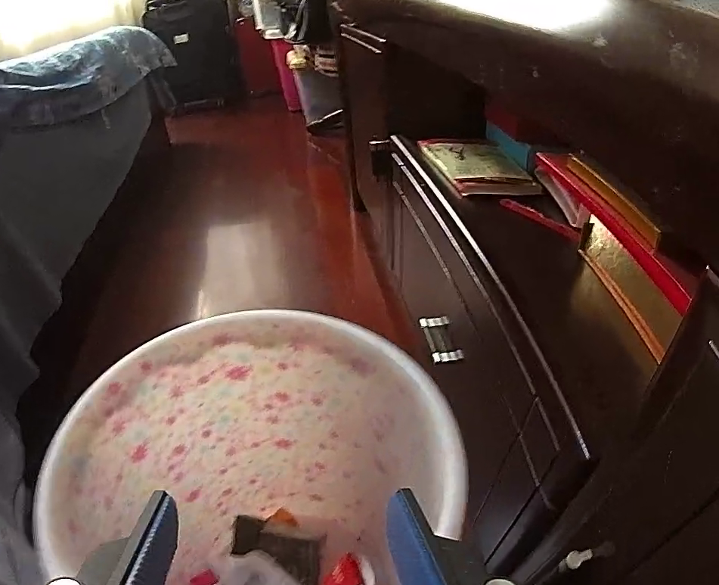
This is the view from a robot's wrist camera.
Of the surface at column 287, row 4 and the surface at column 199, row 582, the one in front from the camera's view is the surface at column 199, row 582.
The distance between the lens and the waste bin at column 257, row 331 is 28.8 cm.
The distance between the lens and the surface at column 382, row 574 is 32.9 cm.
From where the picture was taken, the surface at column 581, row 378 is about 32.8 cm away.
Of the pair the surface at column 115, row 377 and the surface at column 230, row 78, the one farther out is the surface at column 230, row 78.
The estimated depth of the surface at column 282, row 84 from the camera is 215.2 cm.
